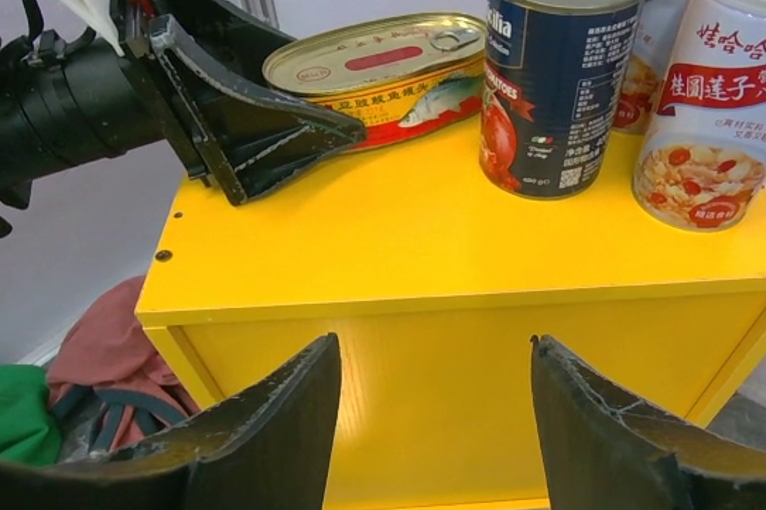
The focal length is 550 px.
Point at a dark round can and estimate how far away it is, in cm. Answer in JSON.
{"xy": [564, 6], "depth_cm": 23.1}
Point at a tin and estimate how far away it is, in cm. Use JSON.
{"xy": [404, 74], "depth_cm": 31.1}
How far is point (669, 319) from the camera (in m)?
0.30
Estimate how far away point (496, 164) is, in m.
0.31
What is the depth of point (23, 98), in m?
0.26
